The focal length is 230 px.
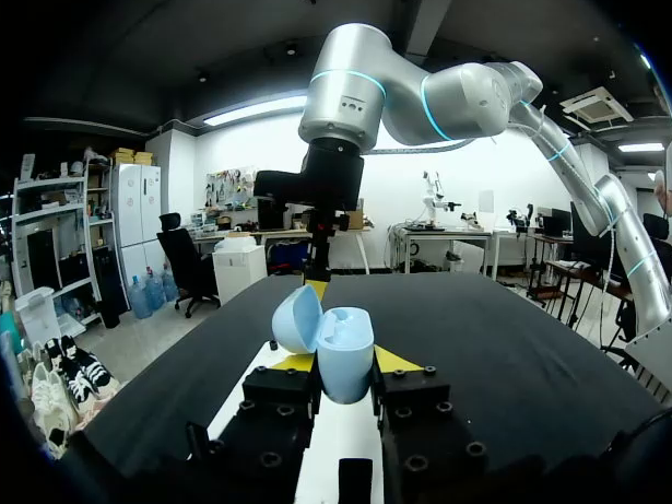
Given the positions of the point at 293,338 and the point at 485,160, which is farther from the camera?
the point at 485,160

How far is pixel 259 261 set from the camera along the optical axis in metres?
2.288

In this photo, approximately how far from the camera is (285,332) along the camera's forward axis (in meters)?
0.097

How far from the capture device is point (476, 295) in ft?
1.489

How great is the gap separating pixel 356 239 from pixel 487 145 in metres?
2.421

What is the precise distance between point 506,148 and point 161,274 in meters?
5.158

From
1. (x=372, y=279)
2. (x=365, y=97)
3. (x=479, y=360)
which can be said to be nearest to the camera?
(x=365, y=97)

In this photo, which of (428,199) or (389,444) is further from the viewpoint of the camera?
(428,199)

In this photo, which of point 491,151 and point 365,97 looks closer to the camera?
point 365,97

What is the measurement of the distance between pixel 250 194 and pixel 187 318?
1.954 metres

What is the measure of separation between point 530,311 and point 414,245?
247.9cm

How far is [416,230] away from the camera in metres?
2.208

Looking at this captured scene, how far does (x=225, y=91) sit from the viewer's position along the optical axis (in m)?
2.443

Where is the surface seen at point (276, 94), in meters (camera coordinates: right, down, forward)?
(-0.841, -2.170, 2.569)

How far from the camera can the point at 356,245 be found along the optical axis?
308.2 cm

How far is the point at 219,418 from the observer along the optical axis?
0.160 m

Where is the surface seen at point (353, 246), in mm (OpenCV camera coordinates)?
(234, -74, 3092)

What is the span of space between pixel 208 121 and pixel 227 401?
365.1 cm

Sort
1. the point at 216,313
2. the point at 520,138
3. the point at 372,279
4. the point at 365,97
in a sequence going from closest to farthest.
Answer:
1. the point at 365,97
2. the point at 216,313
3. the point at 372,279
4. the point at 520,138

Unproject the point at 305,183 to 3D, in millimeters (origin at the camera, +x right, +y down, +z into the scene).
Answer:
(-31, -70, 226)

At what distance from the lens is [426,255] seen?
293.3 cm

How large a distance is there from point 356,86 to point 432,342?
35.0cm

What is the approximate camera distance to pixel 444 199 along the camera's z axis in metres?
2.763
